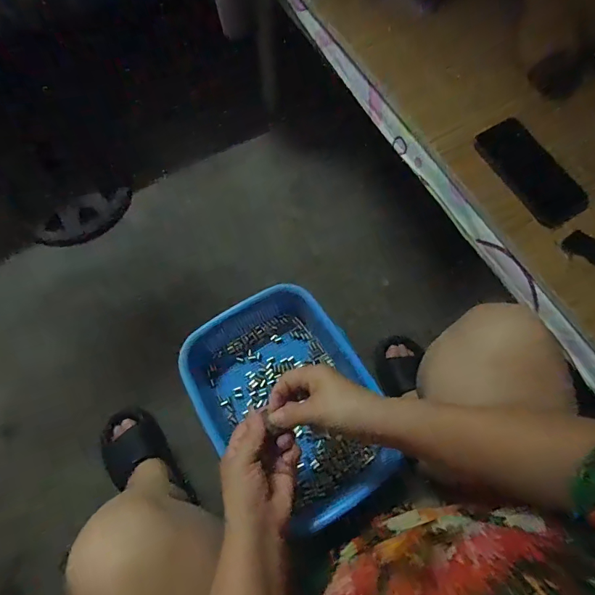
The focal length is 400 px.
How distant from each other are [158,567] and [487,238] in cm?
53.7

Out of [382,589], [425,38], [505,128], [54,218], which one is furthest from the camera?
[54,218]

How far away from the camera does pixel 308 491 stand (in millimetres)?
538

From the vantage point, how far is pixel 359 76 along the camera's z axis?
0.65m

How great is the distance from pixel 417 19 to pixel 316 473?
757mm

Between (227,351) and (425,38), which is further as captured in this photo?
(425,38)

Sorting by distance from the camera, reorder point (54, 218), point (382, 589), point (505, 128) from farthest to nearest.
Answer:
point (54, 218) → point (505, 128) → point (382, 589)

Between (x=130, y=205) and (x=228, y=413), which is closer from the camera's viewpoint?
(x=228, y=413)

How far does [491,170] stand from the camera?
22.86 inches

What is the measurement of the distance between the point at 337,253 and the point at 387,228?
5.58 inches

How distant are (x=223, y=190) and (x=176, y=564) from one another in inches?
32.10

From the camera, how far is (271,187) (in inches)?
39.76

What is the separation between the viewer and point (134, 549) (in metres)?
0.36

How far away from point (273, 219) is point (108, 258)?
40.7 cm

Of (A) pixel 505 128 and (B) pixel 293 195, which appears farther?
(B) pixel 293 195

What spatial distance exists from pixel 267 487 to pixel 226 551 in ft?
0.20

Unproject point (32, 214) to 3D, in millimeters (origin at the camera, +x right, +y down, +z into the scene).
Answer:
(-606, -190, 929)

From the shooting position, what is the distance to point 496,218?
58.6cm

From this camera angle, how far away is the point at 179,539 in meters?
0.40

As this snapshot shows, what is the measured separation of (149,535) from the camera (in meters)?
0.38

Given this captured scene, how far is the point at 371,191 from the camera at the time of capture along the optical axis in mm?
945

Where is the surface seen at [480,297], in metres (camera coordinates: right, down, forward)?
(0.385, 0.000, 0.846)

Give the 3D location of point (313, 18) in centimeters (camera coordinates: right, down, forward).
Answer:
(2.7, -47.9, 68.8)
